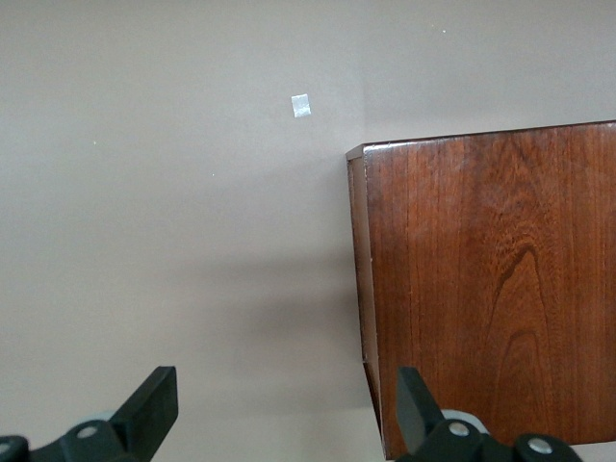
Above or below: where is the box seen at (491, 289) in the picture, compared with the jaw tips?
Above.
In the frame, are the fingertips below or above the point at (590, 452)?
Above.
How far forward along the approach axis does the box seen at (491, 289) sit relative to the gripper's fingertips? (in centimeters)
21.0 centimeters.
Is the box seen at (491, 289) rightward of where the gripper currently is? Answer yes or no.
Yes.
